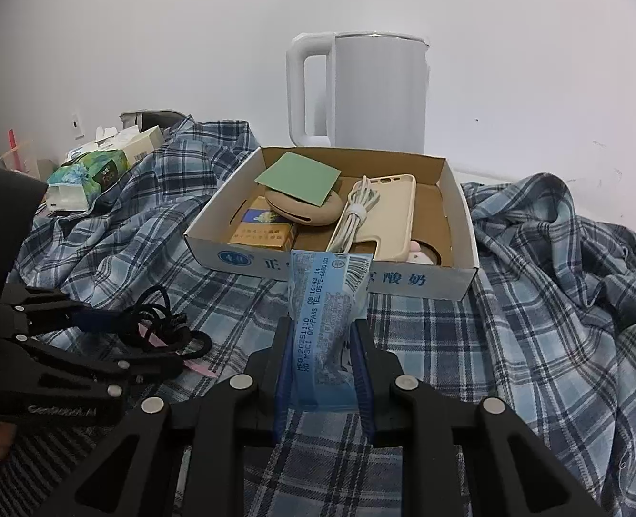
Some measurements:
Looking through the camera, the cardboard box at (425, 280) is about 20.6 centimeters away.
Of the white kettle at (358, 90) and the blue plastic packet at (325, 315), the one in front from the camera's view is the blue plastic packet.
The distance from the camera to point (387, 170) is 33.8 centimeters.
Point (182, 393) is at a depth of 16.1 centimeters.
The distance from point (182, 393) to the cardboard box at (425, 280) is 18.7 centimeters.
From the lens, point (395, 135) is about 34.5 centimeters away.
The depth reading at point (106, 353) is 17.6 centimeters.
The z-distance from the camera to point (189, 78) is 48.9 centimeters.
